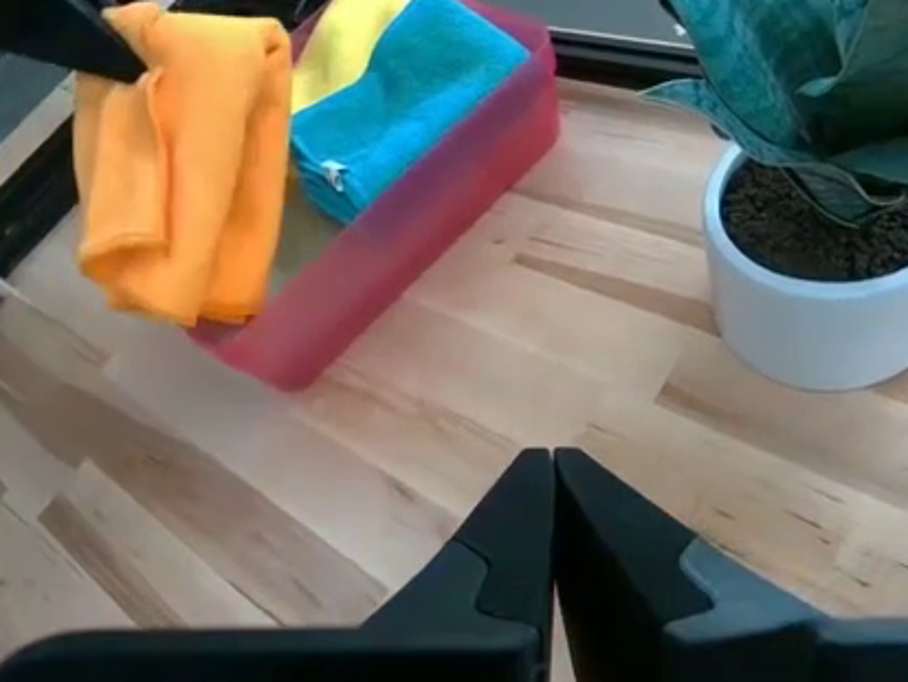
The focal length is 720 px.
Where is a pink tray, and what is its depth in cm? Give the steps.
Location: (333, 300)
Edges: (257, 377), (544, 27)
Span in the image = √((544 − 257)² + (377 − 27)²) = 453 px
True span ≈ 25.4 cm
Distance from the camera = focal length × true span / span in the image = 720 × 25.4 / 453 = 40.4 cm
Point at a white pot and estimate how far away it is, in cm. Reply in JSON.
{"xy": [832, 335], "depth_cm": 27.3}
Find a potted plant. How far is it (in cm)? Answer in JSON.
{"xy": [889, 69], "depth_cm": 17.2}
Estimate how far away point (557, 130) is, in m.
0.439
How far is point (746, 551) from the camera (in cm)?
28.8
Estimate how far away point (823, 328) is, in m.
0.271
